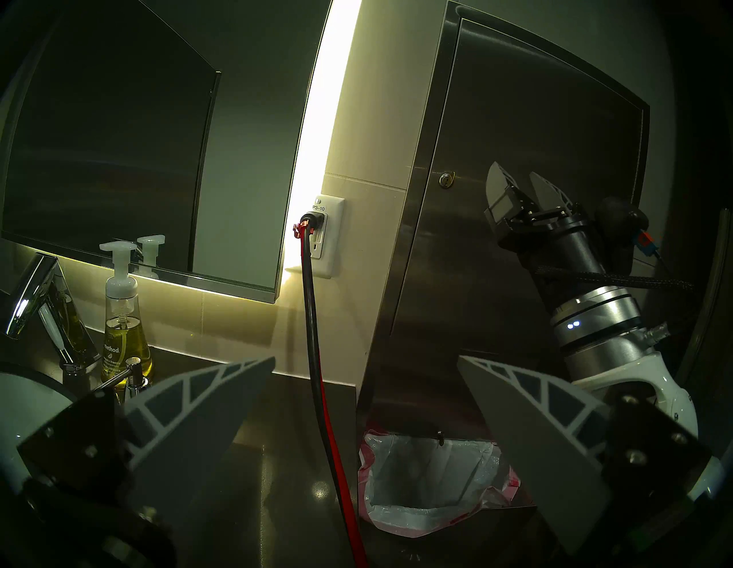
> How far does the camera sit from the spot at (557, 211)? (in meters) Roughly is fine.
0.23 m
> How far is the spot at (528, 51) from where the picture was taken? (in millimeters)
351 mm
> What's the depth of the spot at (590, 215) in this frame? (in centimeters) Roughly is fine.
42 cm
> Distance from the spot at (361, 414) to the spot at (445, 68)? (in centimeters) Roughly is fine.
58 cm
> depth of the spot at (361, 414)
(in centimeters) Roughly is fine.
50 cm
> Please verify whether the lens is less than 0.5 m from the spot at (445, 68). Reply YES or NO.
YES
